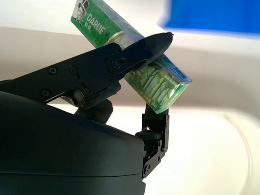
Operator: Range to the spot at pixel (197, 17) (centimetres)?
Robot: 23.2cm.
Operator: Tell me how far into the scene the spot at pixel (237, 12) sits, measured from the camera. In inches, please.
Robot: 9.3in.
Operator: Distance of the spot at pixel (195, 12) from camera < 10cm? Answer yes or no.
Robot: No.
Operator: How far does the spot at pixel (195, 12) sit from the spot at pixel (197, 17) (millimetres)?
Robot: 8mm.
